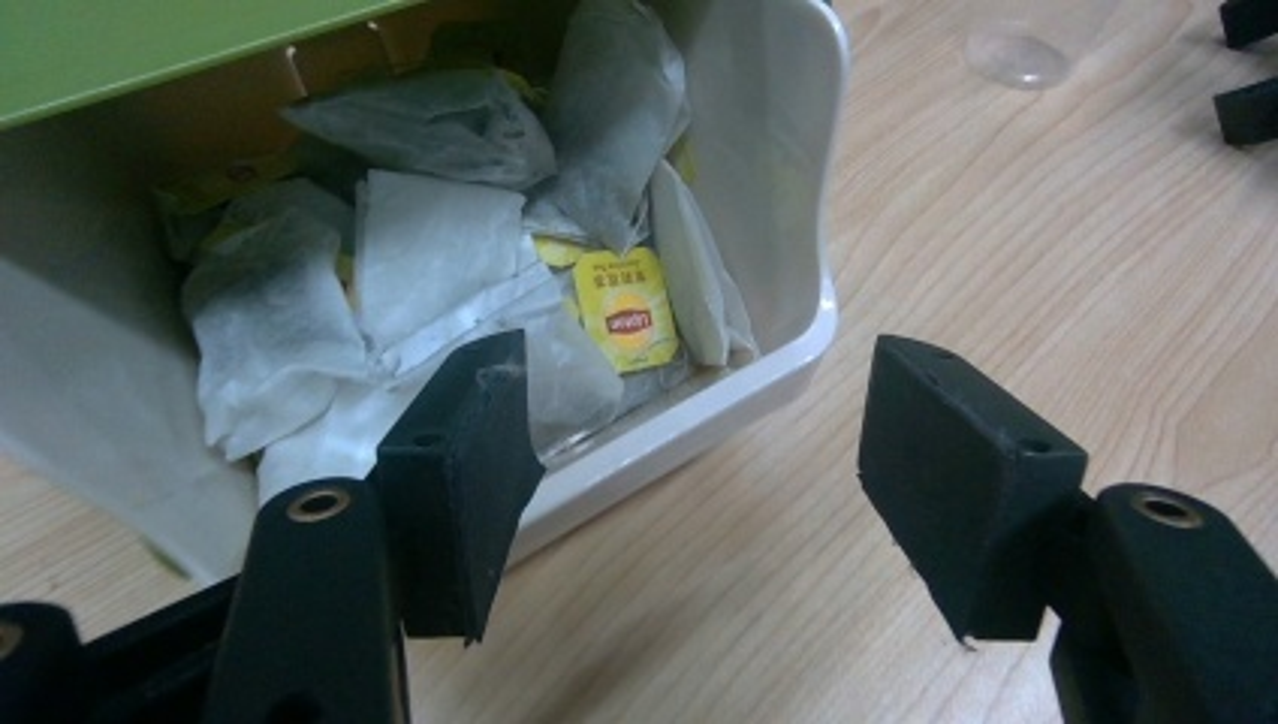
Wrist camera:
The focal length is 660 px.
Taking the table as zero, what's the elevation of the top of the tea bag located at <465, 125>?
3.6 inches.

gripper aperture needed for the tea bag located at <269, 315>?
1.2 inches.

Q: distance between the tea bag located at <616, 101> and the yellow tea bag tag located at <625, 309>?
2.1 inches.

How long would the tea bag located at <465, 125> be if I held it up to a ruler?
2.0 inches.

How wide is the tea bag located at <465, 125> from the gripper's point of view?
0.9 inches.

